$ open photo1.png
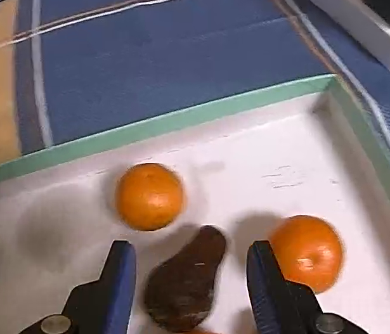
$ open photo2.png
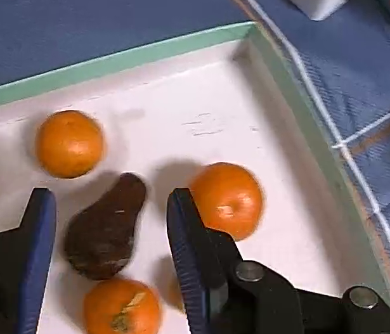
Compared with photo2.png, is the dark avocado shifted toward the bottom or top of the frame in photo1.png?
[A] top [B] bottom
B
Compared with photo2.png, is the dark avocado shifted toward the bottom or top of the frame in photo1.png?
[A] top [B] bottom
B
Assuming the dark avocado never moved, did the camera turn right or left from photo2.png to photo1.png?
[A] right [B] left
B
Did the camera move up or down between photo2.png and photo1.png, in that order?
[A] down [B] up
B
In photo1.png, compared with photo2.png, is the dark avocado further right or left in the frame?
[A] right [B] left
A
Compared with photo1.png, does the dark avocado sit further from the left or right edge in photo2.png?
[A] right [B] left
A
